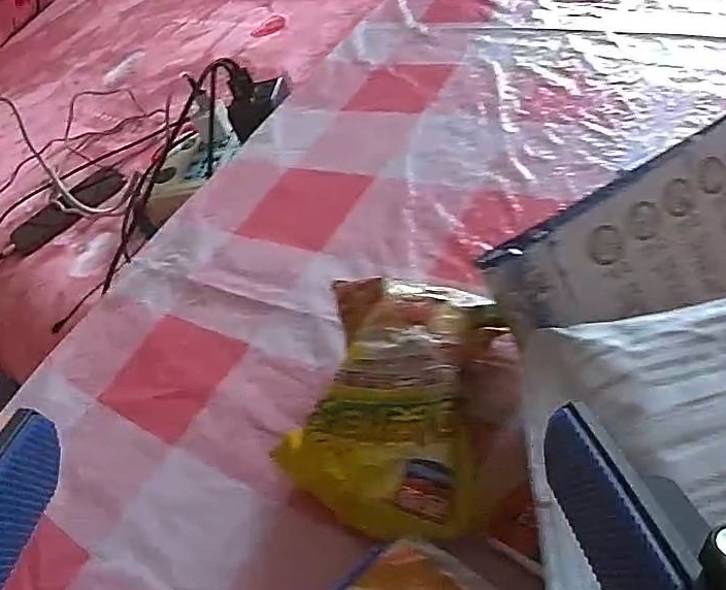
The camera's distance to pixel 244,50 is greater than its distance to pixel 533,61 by 411 millimeters.
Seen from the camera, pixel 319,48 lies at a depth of 683 millimeters.
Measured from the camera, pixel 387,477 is 180 millimeters away.
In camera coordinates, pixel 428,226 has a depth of 280 millimeters.
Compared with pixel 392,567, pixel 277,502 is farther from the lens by 43 millimeters.
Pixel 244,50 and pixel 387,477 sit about 700 millimeters from each other.
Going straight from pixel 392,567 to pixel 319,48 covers 630 millimeters.
